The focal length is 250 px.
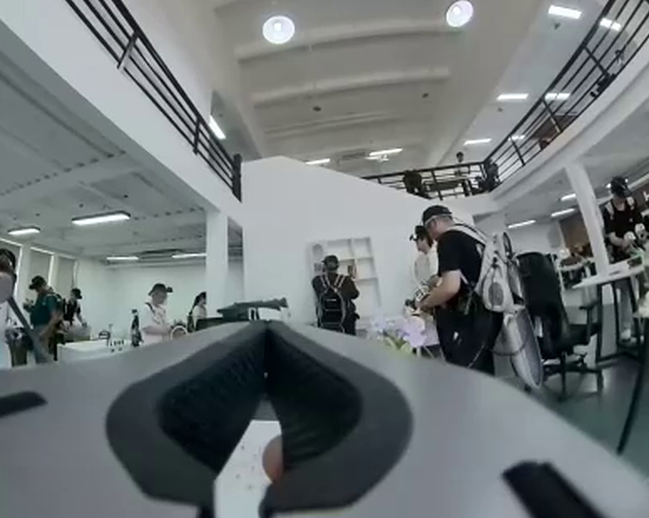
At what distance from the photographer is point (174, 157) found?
2228 millimetres

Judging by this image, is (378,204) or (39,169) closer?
(39,169)

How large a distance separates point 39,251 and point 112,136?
6.679 m

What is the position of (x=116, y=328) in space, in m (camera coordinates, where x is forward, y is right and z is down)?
(5.717, -5.634, 2.294)

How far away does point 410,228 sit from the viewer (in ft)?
14.529

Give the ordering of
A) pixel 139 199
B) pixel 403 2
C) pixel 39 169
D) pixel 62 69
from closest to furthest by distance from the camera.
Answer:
pixel 62 69
pixel 39 169
pixel 139 199
pixel 403 2

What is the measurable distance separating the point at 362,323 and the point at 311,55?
20.125ft

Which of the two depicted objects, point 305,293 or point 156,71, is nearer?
point 156,71

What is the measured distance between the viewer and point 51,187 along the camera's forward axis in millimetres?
2012

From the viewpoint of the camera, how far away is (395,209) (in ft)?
14.630

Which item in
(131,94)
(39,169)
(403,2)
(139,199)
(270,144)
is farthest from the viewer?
(270,144)

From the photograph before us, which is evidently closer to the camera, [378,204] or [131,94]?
[131,94]

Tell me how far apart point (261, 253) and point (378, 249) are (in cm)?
201.3

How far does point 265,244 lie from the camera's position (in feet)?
14.571

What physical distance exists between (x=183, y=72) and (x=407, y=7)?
524.8 centimetres

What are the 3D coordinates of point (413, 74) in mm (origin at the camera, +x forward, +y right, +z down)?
(6013, 2833, -5048)

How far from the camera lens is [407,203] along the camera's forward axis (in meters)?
4.499

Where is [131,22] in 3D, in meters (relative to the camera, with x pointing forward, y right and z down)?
(1.328, -1.872, -2.330)

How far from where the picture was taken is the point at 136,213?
3743mm

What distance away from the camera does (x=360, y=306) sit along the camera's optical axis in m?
4.159

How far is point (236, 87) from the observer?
4650 millimetres

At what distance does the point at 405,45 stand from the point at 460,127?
3.220 m

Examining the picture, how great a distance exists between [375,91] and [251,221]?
18.165 feet
